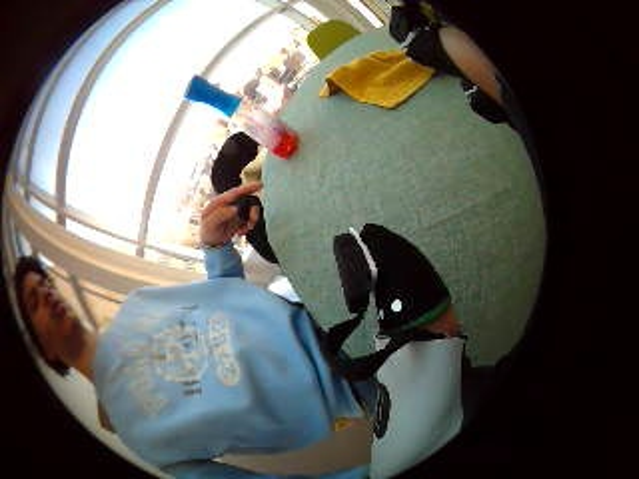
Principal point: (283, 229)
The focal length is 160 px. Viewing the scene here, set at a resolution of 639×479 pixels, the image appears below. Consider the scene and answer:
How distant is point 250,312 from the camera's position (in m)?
0.25

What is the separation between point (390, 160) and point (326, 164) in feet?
0.34

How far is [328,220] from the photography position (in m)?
0.20

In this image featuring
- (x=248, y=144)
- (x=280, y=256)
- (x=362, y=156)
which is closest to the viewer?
(x=362, y=156)

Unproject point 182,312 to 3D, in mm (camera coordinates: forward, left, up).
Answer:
(267, 215, -178)

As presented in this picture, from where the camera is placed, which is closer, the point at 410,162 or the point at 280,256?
the point at 410,162

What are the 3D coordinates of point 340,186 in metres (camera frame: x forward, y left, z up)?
(0.196, -0.076, 0.057)

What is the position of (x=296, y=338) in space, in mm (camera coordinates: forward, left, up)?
(196, -19, -160)

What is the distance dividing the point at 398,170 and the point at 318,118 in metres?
0.24

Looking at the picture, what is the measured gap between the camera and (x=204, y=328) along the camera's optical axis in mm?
232

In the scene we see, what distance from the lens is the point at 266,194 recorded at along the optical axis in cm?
36.6

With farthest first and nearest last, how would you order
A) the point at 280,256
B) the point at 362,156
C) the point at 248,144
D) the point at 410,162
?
the point at 248,144, the point at 280,256, the point at 362,156, the point at 410,162

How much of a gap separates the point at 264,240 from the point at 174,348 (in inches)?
21.38

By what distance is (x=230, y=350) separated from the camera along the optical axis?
192 millimetres

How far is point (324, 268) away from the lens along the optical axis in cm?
17.8

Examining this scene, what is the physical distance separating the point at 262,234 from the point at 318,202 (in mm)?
491

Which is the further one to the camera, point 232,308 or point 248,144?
point 248,144

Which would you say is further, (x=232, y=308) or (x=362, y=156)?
(x=232, y=308)

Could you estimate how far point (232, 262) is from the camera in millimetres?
378

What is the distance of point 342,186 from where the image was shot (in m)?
0.19

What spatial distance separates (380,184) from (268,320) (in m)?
0.25

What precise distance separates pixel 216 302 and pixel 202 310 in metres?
0.04

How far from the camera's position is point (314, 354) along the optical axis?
180mm
